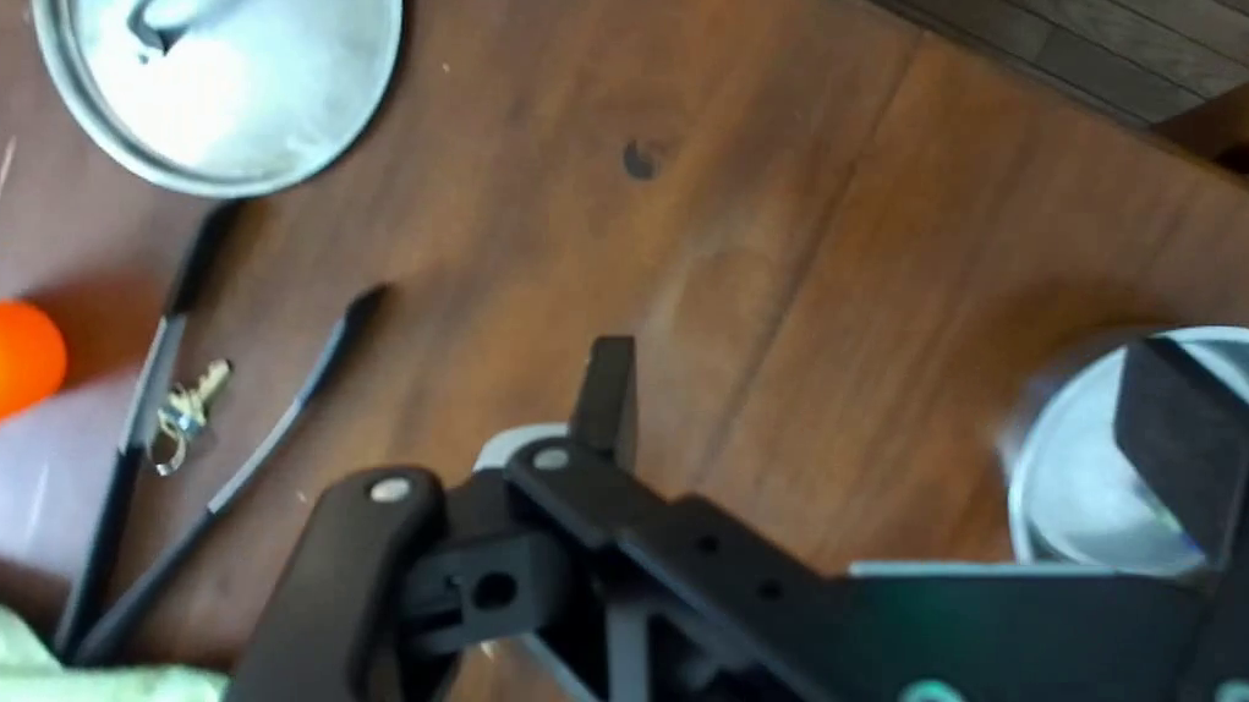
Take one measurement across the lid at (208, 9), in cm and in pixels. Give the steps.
Physical size ≈ 19.5 cm
Endpoints: (31, 9), (404, 9)
Size in the image = 404 − 31 = 373 px
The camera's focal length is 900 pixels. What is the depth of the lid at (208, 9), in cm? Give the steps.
Distance from the camera = focal length × physical size / size in the image = 900 × 19.5 / 373 = 47.1 cm
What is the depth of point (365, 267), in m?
0.47
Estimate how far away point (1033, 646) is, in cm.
8.6
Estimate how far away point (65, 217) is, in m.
0.47
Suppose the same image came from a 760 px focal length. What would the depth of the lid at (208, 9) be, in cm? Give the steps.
Distance from the camera = focal length × physical size / size in the image = 760 × 19.5 / 373 = 39.7 cm
